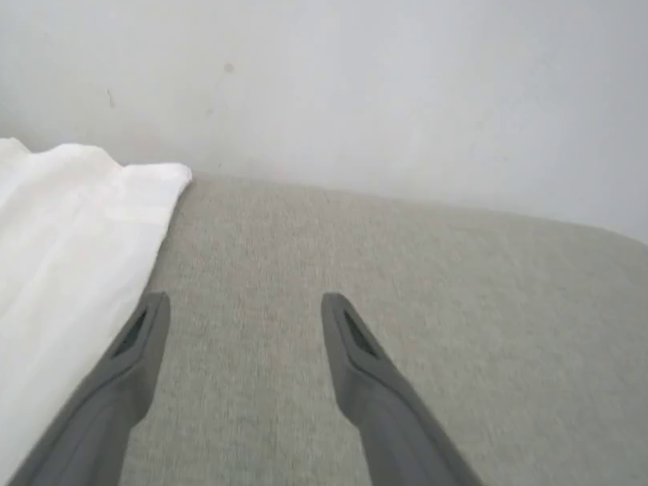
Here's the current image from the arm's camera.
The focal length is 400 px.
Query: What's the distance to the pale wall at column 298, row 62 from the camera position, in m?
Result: Approx. 0.391 m.
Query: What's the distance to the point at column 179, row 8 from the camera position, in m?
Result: Approx. 0.344 m.
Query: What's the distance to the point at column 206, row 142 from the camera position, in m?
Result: Approx. 0.445 m.
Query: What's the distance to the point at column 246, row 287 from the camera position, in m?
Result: Approx. 0.217 m.
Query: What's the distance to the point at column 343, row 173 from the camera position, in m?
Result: Approx. 0.490 m.
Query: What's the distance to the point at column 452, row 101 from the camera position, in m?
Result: Approx. 0.435 m.
